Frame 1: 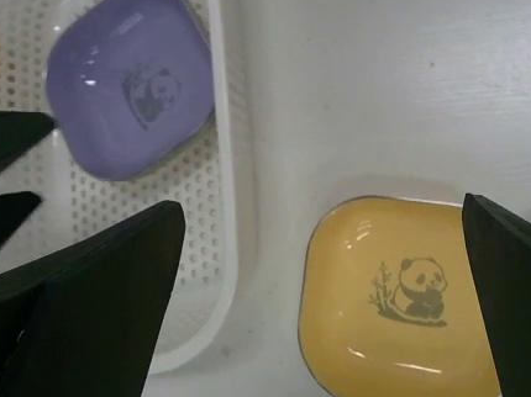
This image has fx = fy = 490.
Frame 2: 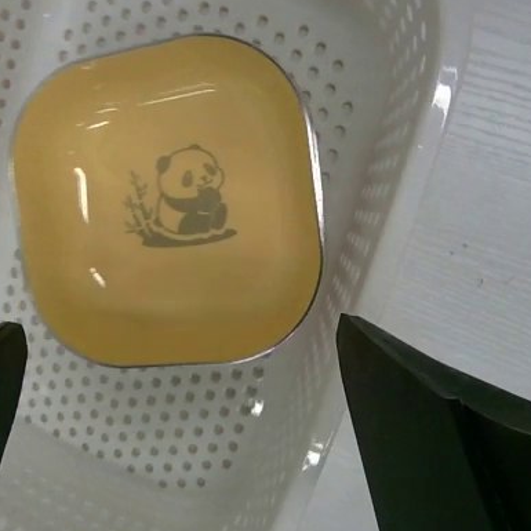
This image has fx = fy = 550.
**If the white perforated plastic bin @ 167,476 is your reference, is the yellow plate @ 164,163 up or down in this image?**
Up.

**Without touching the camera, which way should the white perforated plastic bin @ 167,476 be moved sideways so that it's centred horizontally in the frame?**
Right.

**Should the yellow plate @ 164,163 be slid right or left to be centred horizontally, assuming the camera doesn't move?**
Right.

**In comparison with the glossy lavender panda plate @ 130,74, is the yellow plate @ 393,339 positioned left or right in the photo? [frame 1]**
Right.

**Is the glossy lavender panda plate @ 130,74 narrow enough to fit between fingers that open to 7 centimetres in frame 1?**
No.

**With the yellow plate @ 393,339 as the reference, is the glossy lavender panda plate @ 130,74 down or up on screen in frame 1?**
Up.

